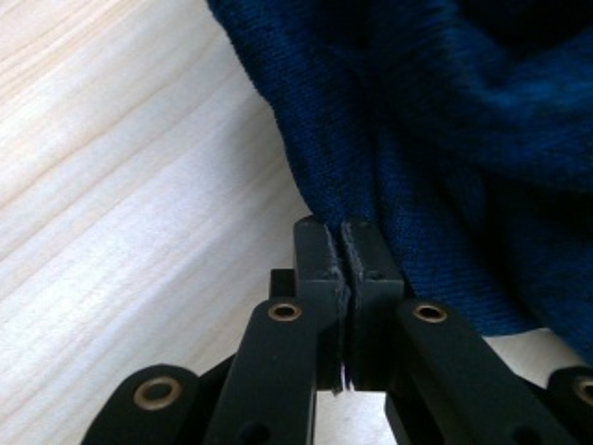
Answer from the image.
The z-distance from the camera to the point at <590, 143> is 92 mm.
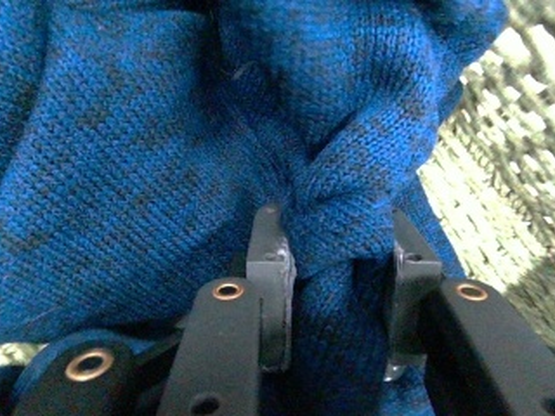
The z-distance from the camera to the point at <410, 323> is 75 mm.
